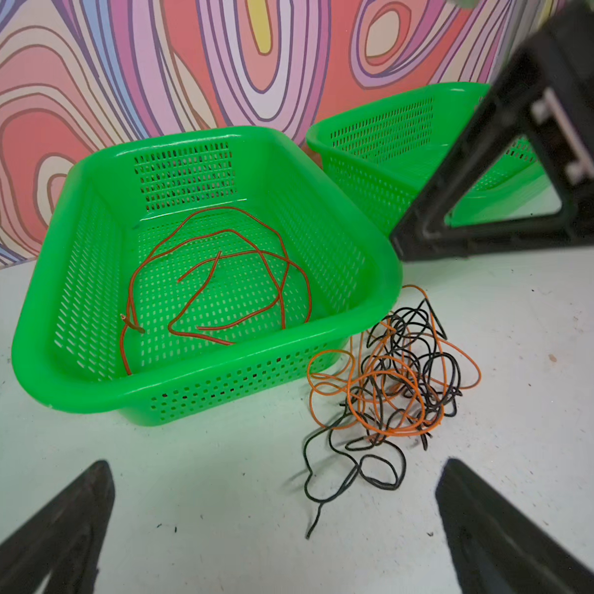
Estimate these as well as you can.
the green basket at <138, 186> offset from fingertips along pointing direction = 0.404 m
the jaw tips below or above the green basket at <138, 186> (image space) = below
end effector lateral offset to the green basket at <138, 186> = left 0.185 m
